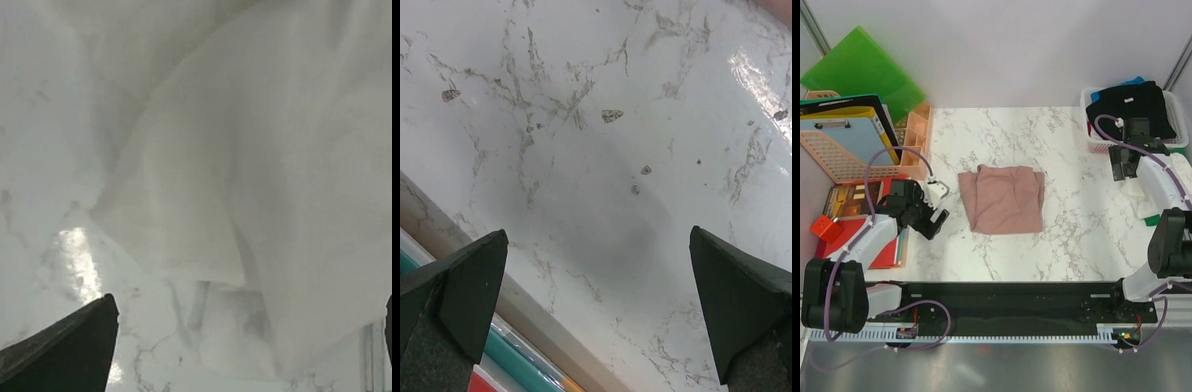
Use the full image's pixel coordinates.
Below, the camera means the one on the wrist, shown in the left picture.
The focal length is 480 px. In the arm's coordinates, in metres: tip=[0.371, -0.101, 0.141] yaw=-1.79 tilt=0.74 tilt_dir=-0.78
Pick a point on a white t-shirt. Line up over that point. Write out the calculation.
White t-shirt: pixel (342, 132)
Where the gripper would land: (167, 242)
Error right in the picture ~ 0.072 m
Error up in the picture ~ 0.051 m
Picture right, in the arm's axes = (cos(yaw), sin(yaw)) = (cos(-1.79), sin(-1.79)) = (-0.217, -0.976)
Picture up, in the arm's axes = (-sin(yaw), cos(yaw)) = (0.976, -0.217)
Move = error right * picture right + error up * picture up = 0.072 * (-0.217, -0.976) + 0.051 * (0.976, -0.217) = (0.034, -0.081) m
Target = tip + move = (0.371, -0.101) + (0.034, -0.081) = (0.405, -0.182) m
Distance to move = sqrt(0.034**2 + (-0.081)**2) = 0.088 m
Lined up before moving (within 0.02 m)? 0.088 >= 0.02, so no
